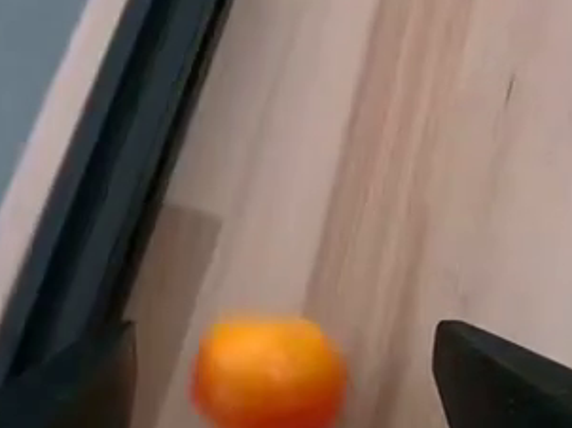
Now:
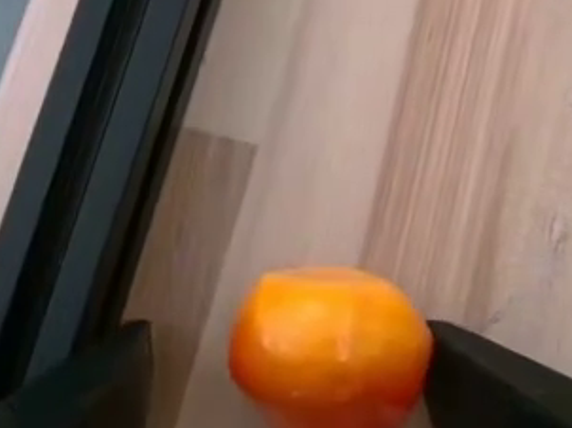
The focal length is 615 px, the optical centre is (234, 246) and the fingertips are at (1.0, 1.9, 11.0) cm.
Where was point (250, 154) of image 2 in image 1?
[217, 225]
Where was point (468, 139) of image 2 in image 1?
[391, 212]
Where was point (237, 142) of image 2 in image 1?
[206, 216]
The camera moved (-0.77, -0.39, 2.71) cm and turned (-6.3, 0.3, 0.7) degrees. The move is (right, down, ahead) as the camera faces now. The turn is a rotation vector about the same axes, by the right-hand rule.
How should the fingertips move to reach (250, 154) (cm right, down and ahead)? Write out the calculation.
Same point in image 1: (217, 225)
Lens distortion: small
Corrected for the turn = (217, 225) rotated by (6.3, -0.3, -0.7) degrees = (213, 157)
Parallax in x = 213 − 250 = -37 px
Pixels from centre = 213 − 234 = -21 px
Depth = (focal length × move right − pixels from centre × move ahead) ÷ parallax = (615 × (-0.77) − (-21) × 2.71) ÷ (-37) = (-473.55 − (-56.91)) ÷ (-37) = -416.64 ÷ (-37) = 11.3 cm
Right of the camera = (x − centre x) × depth ÷ focal length = (250 − 234) × 11.3 ÷ 615 = 0.3 cm
Down from the camera = (y − centre y) × depth ÷ focal length = (154 − 246) × 11.3 ÷ 615 = -1.7 cm
From the fingertips = (right, down, depth) − fingertips = (0.3, -1.7, 11.3) − (1.0, 1.9, 11.0) = (-0.7, -3.6, 0.3) cm
If I closed now, would that point be between the fingertips? no
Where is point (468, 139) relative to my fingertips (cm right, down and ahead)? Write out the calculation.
Same point in image 1: (391, 212)
Lens distortion: small
Corrected for the turn = (391, 212) rotated by (6.3, -0.3, -0.7) degrees = (389, 142)
Parallax in x = 389 − 468 = -79 px
Pixels from centre = 389 − 234 = 155 px
Depth = (focal length × move right − pixels from centre × move ahead) ÷ parallax = (615 × (-0.77) − 155 × 2.71) ÷ (-79) = (-473.55 − 420.05) ÷ (-79) = -893.6 ÷ (-79) = 11.3 cm
Right of the camera = (x − centre x) × depth ÷ focal length = (468 − 234) × 11.3 ÷ 615 = 4.3 cm
Down from the camera = (y − centre y) × depth ÷ focal length = (139 − 246) × 11.3 ÷ 615 = -2.0 cm
From the fingertips = (right, down, depth) − fingertips = (4.3, -2.0, 11.3) − (1.0, 1.9, 11.0) = (3.3, -3.9, 0.3) cm
If I closed now, would that point be between the fingertips? no
